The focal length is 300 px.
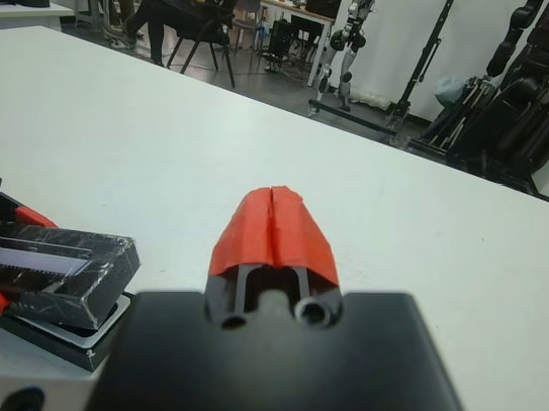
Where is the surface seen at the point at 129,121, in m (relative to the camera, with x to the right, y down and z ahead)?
(-0.210, -0.121, 0.441)

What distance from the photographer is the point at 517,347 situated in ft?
0.882

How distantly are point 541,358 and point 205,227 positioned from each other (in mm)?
336

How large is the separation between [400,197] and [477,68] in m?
3.140

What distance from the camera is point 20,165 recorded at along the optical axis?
31.7 centimetres

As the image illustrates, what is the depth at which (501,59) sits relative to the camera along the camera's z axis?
1.765 m

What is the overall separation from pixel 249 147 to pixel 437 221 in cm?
28.3

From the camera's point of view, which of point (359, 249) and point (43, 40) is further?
point (43, 40)

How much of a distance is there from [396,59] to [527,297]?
10.686 feet

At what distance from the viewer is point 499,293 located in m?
0.322

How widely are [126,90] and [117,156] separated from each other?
0.716 feet

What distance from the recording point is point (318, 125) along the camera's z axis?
1.931 feet

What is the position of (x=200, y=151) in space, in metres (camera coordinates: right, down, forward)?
(-0.101, -0.073, 0.416)

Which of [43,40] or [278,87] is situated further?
[278,87]

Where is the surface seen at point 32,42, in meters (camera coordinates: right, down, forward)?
(-0.493, -0.332, 0.615)

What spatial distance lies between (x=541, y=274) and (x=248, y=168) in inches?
15.32

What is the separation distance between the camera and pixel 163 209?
1.024 feet

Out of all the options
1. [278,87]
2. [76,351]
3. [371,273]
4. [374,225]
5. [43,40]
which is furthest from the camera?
[278,87]

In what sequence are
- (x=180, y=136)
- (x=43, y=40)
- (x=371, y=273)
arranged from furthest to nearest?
1. (x=43, y=40)
2. (x=180, y=136)
3. (x=371, y=273)

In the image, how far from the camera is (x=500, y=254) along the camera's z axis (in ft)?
1.247

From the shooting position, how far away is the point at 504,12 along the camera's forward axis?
2561 mm

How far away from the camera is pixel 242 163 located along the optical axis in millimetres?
417

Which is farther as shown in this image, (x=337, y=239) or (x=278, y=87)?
(x=278, y=87)
